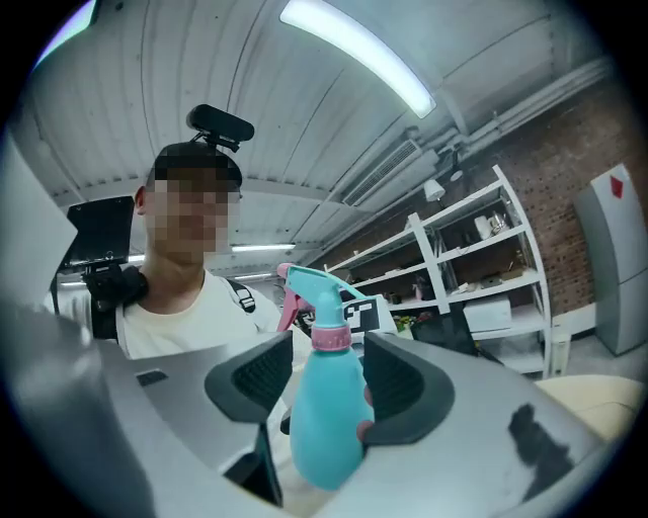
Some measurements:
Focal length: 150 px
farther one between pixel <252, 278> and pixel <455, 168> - Pixel <252, 278>.
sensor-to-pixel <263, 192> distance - 1.76 m.
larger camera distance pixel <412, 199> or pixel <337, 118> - Pixel <412, 199>.
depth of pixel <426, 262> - 1.52 m.
